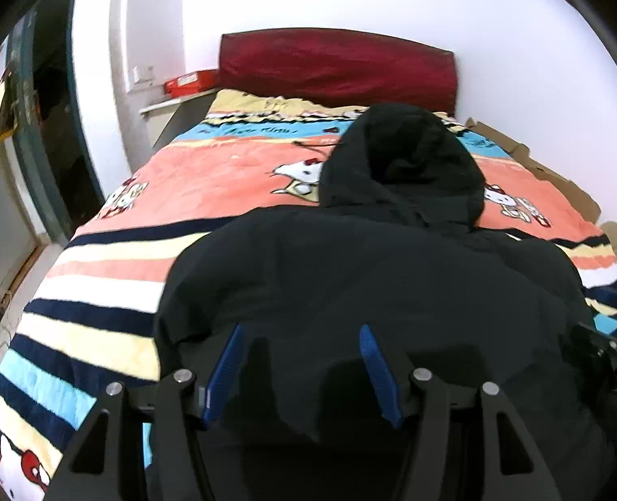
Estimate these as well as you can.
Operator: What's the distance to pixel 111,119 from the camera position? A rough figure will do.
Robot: About 71 cm.
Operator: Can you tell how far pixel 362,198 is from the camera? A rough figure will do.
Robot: About 30 cm.
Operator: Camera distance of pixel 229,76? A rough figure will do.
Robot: About 110 cm.
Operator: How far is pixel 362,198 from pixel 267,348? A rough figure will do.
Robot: About 22 cm.
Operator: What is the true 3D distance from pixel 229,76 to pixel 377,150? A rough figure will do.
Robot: About 123 cm.
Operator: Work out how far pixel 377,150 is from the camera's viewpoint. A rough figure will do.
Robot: About 37 cm.
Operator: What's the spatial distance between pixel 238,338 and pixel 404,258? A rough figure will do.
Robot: About 12 cm.
